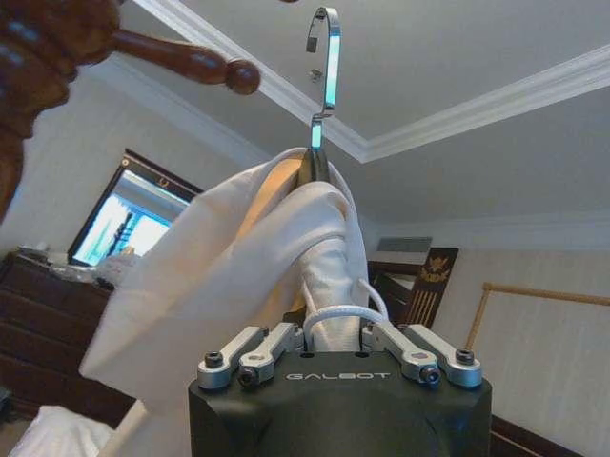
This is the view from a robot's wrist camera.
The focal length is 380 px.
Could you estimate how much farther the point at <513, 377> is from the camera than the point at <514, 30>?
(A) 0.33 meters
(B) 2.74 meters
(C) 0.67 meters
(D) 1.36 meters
C

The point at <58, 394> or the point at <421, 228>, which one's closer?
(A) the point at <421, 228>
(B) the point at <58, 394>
B

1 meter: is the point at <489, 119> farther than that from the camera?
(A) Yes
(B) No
A

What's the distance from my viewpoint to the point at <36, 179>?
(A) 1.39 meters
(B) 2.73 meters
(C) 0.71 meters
B

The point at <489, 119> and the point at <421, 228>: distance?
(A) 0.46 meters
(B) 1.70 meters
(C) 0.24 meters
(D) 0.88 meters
B

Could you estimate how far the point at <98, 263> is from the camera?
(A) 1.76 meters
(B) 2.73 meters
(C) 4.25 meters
B

